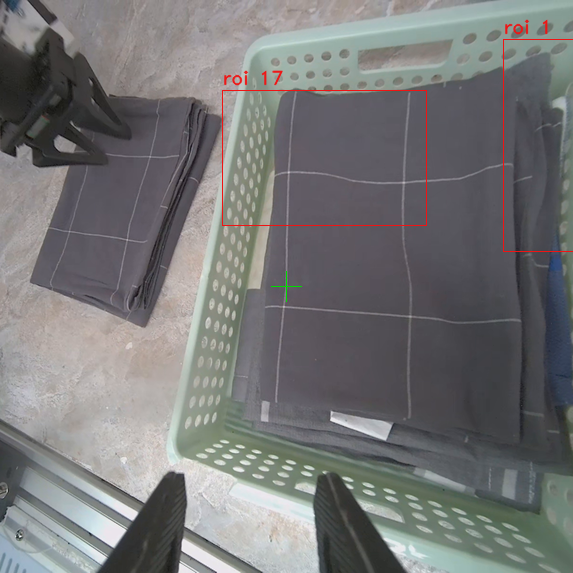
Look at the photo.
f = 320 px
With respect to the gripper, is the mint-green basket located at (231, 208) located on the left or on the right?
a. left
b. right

a.

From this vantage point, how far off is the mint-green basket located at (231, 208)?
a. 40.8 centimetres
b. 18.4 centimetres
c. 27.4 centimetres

c.

